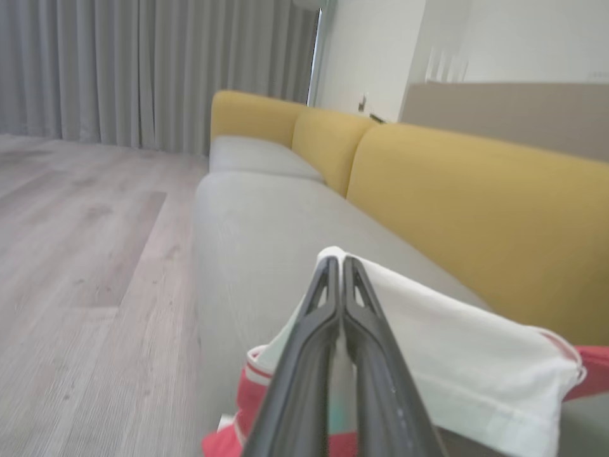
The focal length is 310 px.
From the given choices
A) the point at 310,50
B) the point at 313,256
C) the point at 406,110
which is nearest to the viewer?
the point at 313,256

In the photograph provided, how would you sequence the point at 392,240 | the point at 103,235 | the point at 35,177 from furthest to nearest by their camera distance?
the point at 35,177, the point at 103,235, the point at 392,240

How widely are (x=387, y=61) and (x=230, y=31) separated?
1836 mm

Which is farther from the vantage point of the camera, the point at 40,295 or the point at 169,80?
the point at 169,80

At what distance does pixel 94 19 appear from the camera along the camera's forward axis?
8.889ft

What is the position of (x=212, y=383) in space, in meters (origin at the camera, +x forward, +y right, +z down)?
(0.478, -0.141, 0.239)

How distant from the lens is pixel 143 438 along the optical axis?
0.62 meters

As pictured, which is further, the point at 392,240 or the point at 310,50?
the point at 310,50

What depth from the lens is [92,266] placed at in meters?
1.16

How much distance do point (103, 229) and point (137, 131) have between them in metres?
1.99

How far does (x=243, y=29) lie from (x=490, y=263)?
10.355 ft

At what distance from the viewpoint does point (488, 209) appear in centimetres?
71.5

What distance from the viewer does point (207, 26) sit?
9.554 ft

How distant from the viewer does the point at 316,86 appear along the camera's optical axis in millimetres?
3041

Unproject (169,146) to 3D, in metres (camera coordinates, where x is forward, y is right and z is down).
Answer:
(3.186, -1.307, -0.799)

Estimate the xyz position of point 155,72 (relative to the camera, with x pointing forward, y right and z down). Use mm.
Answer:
(2940, -1333, -1396)

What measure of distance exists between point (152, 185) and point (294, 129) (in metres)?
1.10

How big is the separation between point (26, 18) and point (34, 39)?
0.15 m

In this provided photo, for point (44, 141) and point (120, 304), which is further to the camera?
point (44, 141)

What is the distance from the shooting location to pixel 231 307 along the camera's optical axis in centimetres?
53.1

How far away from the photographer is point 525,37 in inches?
49.12

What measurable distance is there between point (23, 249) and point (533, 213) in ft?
5.33

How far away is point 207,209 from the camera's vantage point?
3.214 feet
